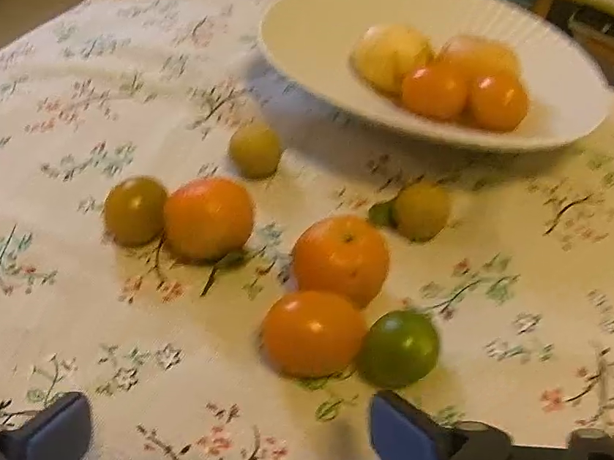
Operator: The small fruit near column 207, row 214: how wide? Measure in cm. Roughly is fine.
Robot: About 4cm.
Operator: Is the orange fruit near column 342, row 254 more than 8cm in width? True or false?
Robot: False.
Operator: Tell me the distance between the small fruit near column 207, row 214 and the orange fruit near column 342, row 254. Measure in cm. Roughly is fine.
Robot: About 6cm.
